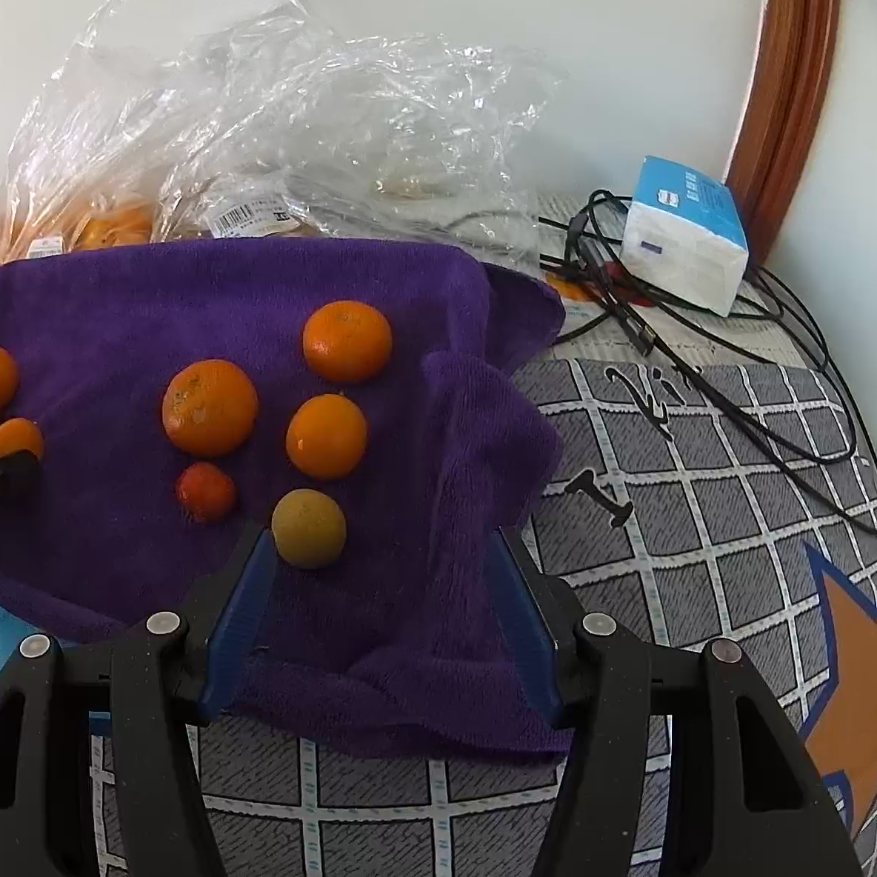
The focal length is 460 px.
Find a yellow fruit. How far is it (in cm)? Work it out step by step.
Location: (307, 521)
Opposite edges: (308, 489), (308, 568)
Size in pixels = 568 - 489 = 79 px
True size ≈ 2.7 cm
Depth = focal length * true size / size in pixels = 460 * 2.7 / 79 = 15.7 cm
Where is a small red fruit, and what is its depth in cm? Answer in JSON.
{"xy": [205, 490], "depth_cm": 15.9}
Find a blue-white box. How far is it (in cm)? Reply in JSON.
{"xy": [682, 236], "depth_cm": 22.7}
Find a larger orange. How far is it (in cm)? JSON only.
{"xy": [209, 404], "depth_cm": 17.0}
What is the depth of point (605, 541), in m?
0.156
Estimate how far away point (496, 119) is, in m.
0.245
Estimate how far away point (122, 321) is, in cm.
24.2
